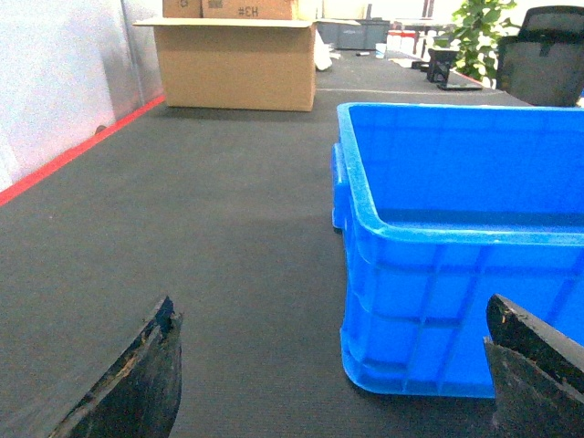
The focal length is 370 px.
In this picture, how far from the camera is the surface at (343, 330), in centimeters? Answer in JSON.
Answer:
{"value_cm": 35.6}
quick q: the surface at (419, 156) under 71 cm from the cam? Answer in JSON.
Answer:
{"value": true}
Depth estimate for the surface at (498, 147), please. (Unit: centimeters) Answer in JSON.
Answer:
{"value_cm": 52.2}
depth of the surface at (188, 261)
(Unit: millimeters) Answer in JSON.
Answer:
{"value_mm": 479}
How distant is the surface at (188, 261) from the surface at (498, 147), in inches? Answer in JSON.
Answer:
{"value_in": 18.0}
